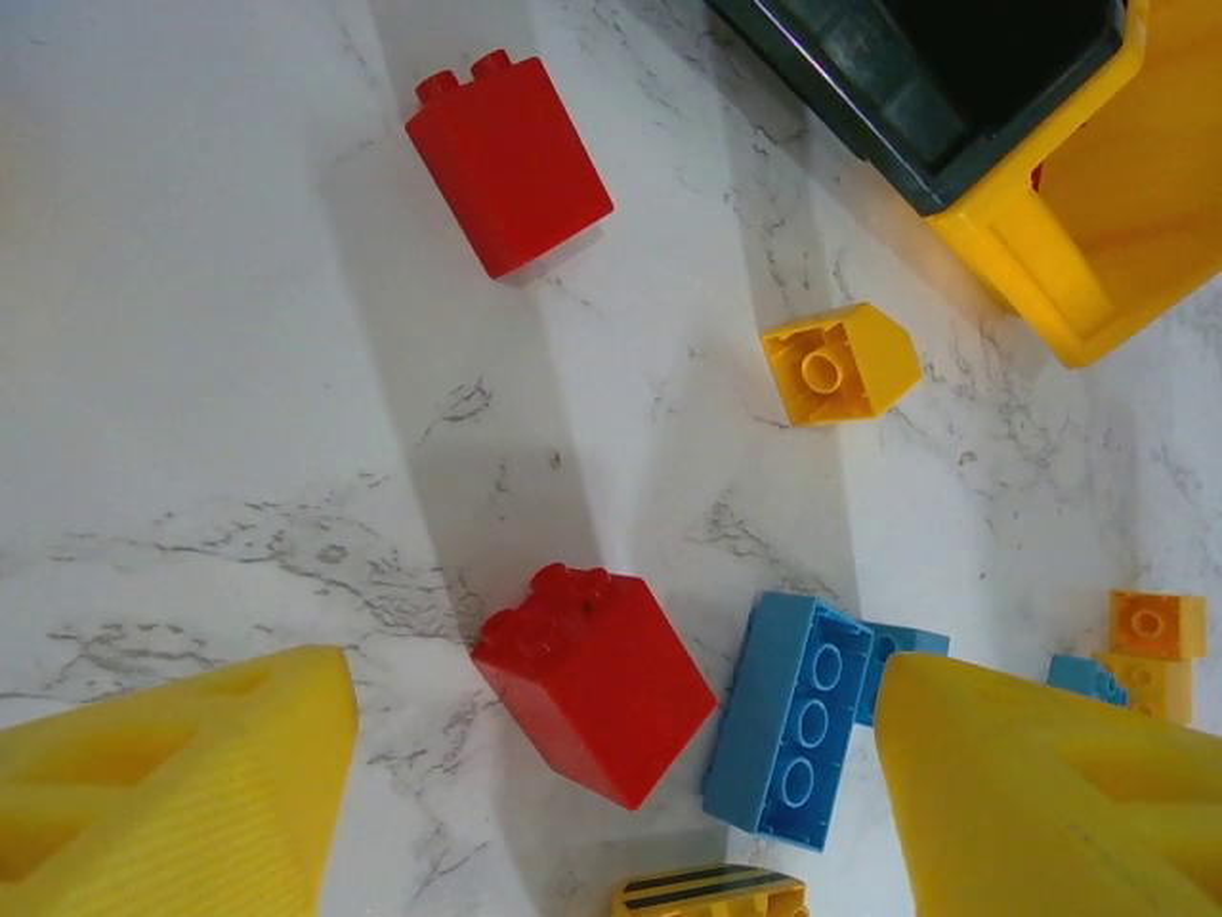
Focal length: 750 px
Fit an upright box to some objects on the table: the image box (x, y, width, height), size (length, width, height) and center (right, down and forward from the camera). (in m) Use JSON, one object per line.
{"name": "red toy brick", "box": [474, 564, 242, 246], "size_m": [0.043, 0.033, 0.031], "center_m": [-0.007, 0.048, 0.168]}
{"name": "red toy brick", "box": [407, 50, 206, 227], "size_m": [0.042, 0.032, 0.016], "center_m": [-0.025, -0.067, 0.170]}

